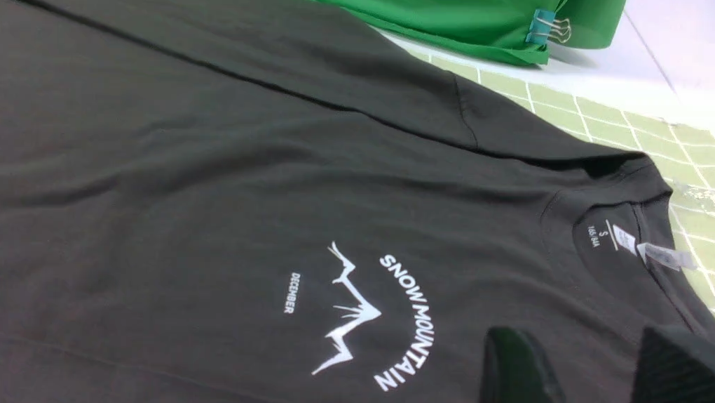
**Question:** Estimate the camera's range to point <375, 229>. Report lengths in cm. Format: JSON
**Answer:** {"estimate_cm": 37.6}

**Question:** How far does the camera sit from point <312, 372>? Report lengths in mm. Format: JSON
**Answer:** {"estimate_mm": 281}

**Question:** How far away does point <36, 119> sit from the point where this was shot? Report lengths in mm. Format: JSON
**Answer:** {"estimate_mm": 378}

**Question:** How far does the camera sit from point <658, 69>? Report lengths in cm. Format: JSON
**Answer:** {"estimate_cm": 78.6}

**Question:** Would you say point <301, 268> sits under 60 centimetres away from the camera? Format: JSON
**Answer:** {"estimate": true}

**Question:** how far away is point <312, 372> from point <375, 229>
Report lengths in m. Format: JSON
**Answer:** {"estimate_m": 0.116}

